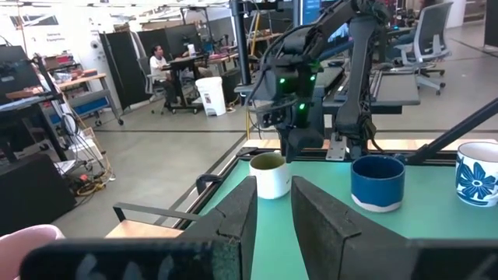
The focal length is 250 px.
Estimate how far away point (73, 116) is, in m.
3.068
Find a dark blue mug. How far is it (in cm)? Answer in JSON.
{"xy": [377, 170], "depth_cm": 56.8}
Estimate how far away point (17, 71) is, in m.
2.783
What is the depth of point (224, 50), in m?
5.275
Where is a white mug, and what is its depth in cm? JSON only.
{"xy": [476, 182], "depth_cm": 46.9}
